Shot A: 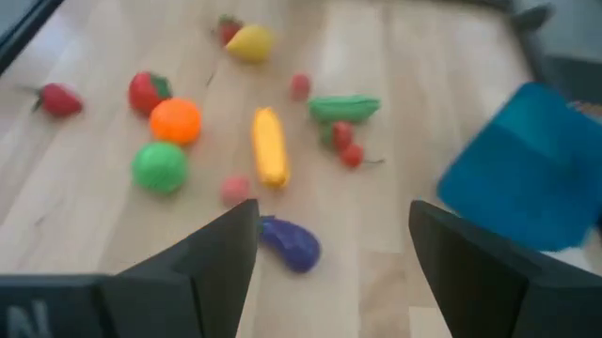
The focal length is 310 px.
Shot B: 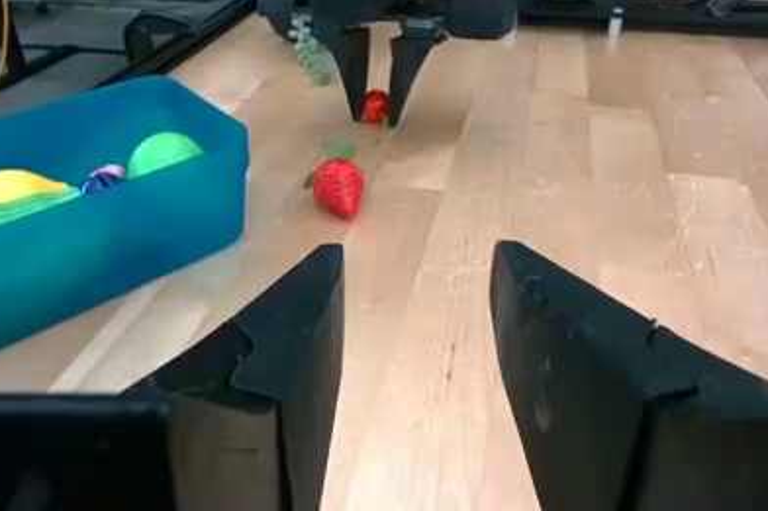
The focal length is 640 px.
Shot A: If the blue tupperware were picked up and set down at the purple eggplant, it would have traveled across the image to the left.
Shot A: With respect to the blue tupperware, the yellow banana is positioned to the left in the frame.
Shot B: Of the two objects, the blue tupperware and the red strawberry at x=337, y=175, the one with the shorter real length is the red strawberry.
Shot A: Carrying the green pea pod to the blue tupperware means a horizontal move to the right in the frame.
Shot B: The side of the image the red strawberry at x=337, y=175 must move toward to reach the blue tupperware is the left.
